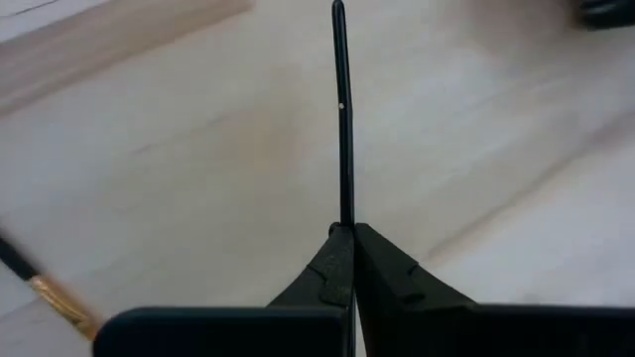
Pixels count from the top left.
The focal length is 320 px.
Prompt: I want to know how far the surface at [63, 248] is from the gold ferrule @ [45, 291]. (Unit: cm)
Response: 1.8 cm

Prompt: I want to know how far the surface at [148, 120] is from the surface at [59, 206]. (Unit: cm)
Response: 4.6 cm

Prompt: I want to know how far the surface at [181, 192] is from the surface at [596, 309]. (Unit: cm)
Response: 13.0 cm

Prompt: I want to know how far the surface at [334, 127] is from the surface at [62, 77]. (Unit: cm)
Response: 10.6 cm

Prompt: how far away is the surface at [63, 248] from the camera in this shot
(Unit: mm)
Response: 122 mm

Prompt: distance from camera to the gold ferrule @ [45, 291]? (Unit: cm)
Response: 12.2 cm

